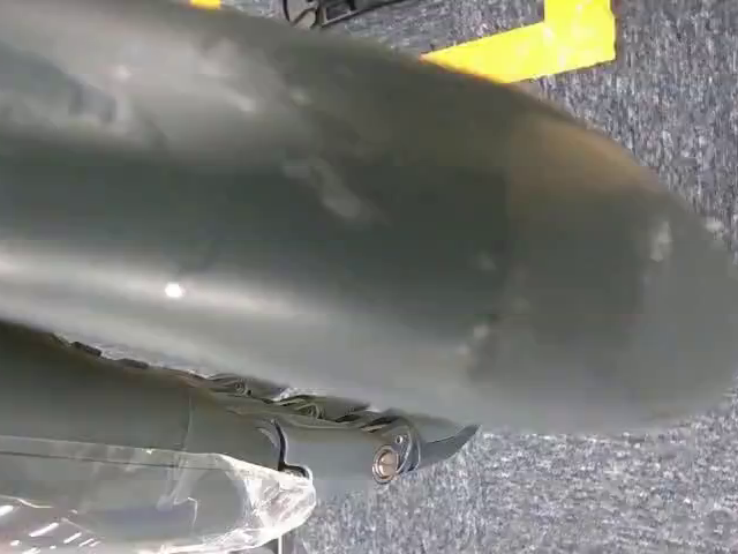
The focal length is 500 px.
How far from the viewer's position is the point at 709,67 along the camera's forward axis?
526 mm

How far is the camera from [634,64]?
1.803 ft

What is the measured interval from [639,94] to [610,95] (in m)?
0.027

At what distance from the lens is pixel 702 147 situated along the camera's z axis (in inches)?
21.09

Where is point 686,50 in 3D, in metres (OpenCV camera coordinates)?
(0.325, -0.233, 0.532)

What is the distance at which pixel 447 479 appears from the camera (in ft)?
2.250

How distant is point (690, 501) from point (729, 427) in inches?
3.83

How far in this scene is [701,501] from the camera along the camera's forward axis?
575 millimetres

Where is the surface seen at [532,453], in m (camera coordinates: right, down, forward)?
(0.204, 0.222, 0.639)

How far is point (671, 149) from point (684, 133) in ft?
0.062

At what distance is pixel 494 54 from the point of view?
0.598m

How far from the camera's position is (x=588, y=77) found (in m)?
0.566

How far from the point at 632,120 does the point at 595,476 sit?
1.354 ft

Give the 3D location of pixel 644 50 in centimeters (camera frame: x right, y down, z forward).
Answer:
(29.0, -24.0, 54.5)

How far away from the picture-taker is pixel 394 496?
0.719 metres

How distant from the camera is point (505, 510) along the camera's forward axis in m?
0.660

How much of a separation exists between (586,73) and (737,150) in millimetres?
169

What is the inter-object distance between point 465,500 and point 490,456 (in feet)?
0.248
